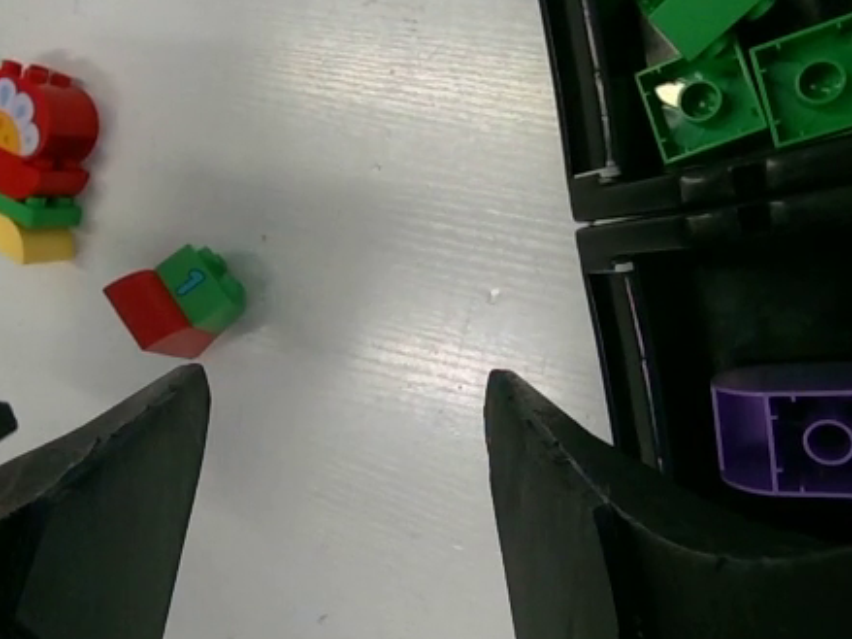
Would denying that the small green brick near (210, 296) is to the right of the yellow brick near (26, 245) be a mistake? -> Yes.
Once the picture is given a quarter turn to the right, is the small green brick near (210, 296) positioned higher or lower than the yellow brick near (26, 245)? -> Lower.
